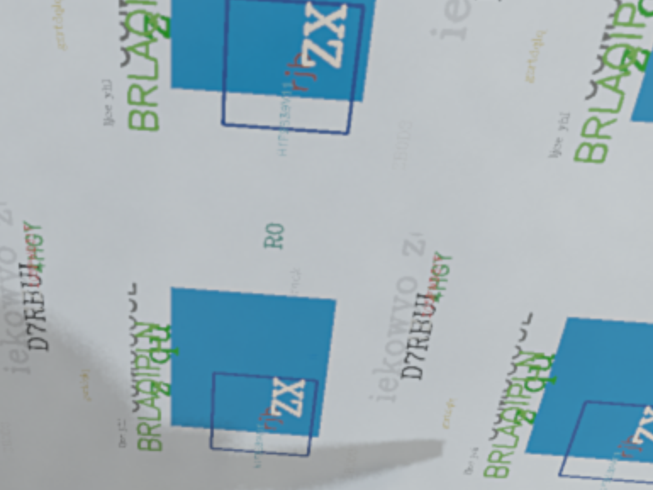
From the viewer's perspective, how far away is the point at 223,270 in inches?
4.91

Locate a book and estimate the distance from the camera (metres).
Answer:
(429, 183), 0.118 metres

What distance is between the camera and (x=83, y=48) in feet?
0.35

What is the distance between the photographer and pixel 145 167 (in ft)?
0.38

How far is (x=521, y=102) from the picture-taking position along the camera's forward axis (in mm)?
112
